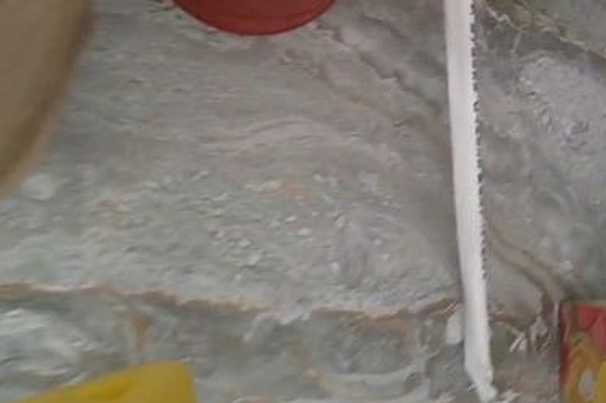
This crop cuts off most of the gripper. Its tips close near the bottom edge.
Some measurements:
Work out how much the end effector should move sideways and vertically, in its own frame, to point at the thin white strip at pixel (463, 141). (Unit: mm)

27 mm right, 31 mm down

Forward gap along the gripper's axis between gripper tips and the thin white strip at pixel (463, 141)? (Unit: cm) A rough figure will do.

16 cm

